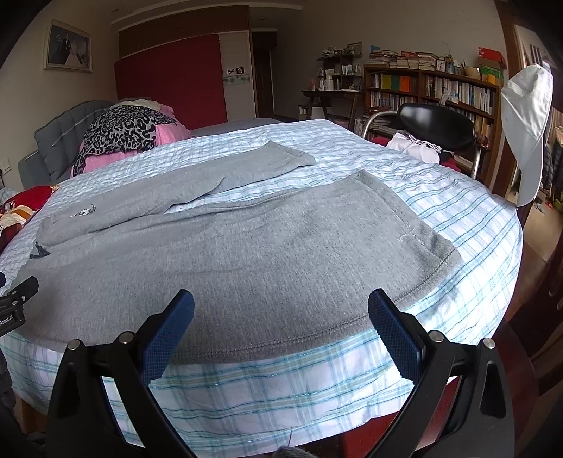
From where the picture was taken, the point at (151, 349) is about 6 cm away.
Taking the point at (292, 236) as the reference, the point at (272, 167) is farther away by 22 cm.
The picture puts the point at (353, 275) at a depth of 18 cm.
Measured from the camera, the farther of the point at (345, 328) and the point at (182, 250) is the point at (182, 250).
